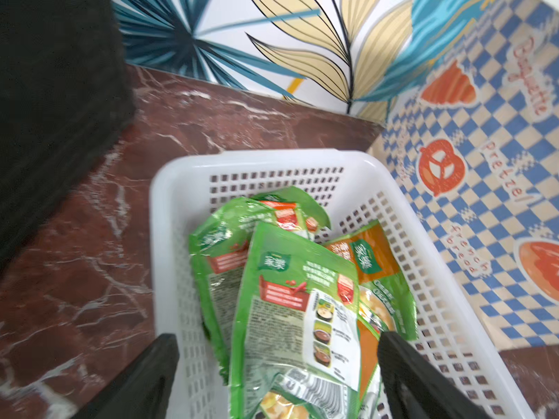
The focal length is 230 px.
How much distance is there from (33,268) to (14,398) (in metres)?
0.100

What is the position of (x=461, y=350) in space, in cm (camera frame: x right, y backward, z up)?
(16.2, -21.2, -11.9)

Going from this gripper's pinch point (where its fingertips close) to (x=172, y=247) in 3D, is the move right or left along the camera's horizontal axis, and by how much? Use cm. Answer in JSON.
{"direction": "left", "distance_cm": 7.9}

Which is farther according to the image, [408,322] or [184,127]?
[184,127]

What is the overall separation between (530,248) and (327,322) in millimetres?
173

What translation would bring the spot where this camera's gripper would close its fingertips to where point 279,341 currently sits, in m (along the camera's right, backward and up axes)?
(0.001, -0.092, -0.049)

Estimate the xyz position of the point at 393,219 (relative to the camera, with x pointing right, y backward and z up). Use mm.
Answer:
(128, -266, -11)

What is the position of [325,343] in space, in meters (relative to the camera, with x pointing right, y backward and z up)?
(0.039, -0.201, -0.107)

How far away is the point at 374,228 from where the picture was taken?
277 millimetres

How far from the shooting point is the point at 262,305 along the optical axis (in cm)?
19.8

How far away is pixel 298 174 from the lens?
0.259 metres

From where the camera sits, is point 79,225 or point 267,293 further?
point 79,225

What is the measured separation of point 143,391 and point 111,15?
31.1 cm

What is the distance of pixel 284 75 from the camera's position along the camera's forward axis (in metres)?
0.477

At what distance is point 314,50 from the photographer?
1.461 feet

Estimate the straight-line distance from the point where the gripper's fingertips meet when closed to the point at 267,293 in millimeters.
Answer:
110

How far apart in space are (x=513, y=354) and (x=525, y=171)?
0.324 metres

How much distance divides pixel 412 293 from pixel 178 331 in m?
0.222

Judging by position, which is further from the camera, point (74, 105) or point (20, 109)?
point (74, 105)

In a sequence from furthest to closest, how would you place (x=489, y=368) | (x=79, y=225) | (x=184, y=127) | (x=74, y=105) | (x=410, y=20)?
(x=410, y=20), (x=184, y=127), (x=79, y=225), (x=74, y=105), (x=489, y=368)

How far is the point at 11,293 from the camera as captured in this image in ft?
0.694

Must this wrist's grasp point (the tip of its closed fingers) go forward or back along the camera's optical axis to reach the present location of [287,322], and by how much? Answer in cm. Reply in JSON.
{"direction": "forward", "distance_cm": 10.3}

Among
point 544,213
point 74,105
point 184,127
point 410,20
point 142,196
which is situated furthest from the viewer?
point 410,20

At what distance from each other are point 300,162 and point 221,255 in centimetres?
12.3

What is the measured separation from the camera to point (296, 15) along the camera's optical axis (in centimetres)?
39.8

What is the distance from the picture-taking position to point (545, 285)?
191 millimetres

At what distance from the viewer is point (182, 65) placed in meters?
0.441
